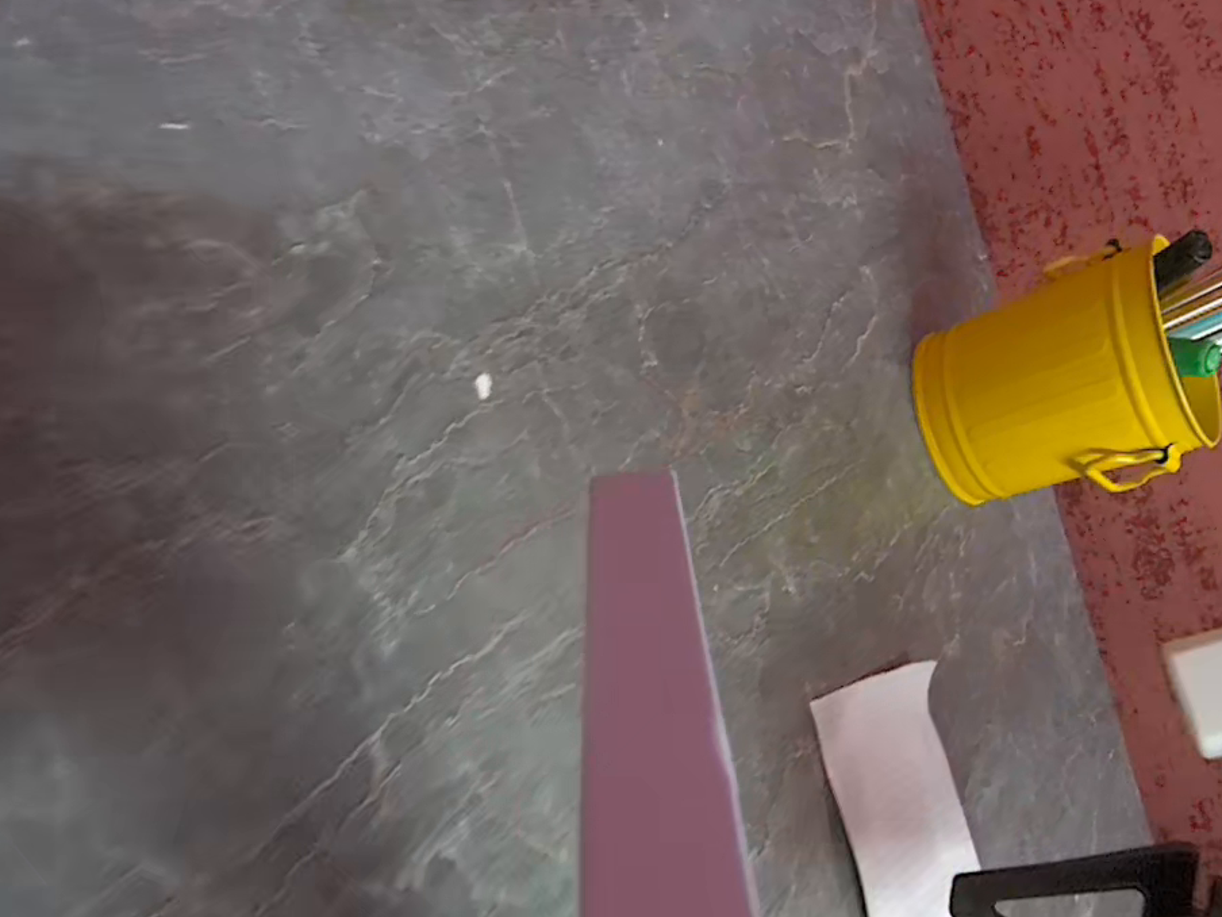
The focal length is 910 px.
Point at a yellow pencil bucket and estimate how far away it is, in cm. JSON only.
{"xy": [1055, 394], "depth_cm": 42.8}
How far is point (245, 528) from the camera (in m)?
0.213
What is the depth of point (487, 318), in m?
0.278
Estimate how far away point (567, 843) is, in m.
0.260
